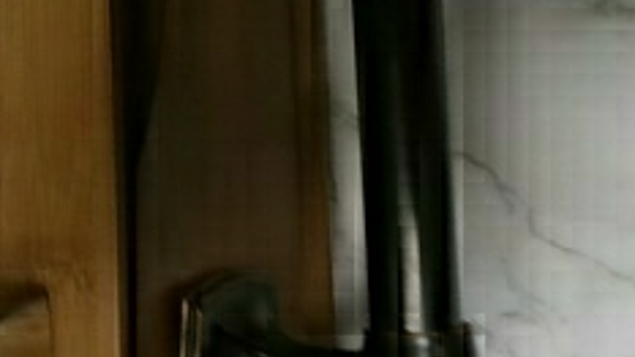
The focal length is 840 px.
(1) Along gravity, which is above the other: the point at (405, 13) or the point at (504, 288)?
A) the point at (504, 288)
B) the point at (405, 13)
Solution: B)
